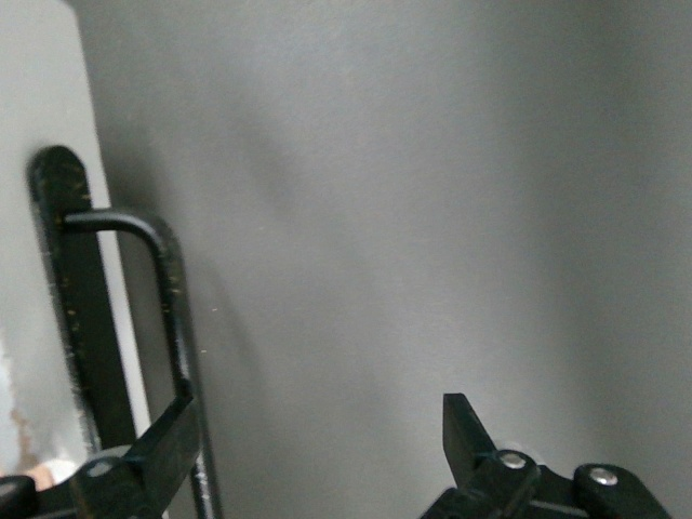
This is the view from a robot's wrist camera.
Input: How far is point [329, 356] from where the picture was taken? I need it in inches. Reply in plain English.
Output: Roughly 12.3 inches.
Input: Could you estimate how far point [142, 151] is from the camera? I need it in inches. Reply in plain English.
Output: It's about 10.7 inches away.
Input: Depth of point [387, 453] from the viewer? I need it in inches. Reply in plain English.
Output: 13.1 inches or so.
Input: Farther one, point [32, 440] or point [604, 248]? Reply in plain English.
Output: Point [604, 248] is the farther one.
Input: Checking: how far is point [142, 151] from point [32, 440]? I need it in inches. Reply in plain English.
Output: About 7.8 inches.
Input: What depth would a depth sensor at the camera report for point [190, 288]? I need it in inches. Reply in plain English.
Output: It's about 11.5 inches away.
